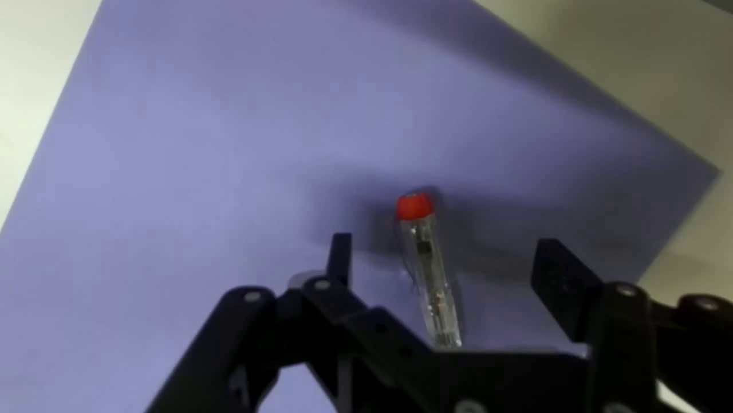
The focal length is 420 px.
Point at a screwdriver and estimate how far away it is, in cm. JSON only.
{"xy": [431, 269], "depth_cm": 17.9}
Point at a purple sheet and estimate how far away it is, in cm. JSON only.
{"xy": [200, 143], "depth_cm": 18.0}
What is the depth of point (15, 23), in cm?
17.1
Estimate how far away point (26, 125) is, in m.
0.18
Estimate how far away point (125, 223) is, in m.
0.19
